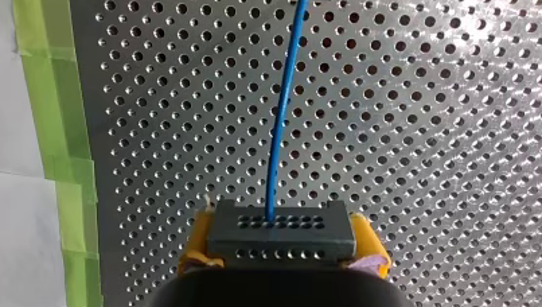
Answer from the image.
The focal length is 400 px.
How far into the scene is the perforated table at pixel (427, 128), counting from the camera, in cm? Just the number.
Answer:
35.7
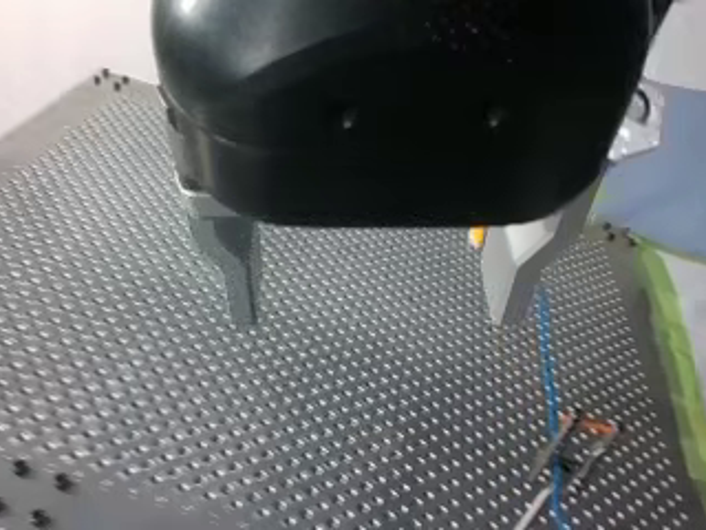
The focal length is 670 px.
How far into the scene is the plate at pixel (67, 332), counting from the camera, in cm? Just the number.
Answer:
56.4
